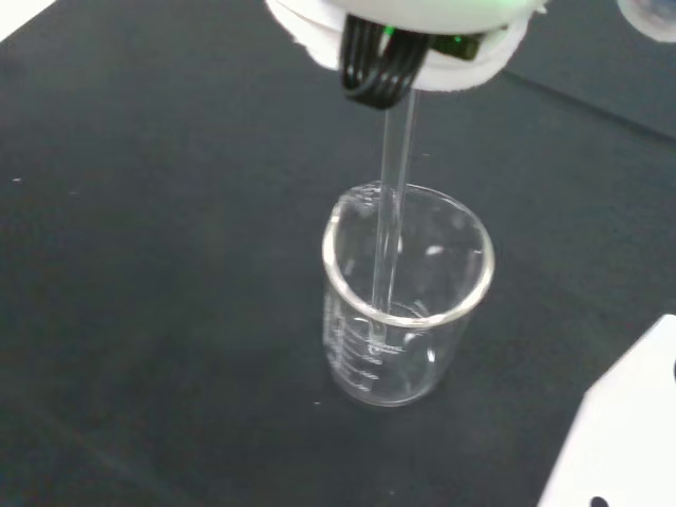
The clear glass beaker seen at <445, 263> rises 9.8 centimetres from the work surface.
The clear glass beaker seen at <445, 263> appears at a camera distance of 29.4 centimetres.
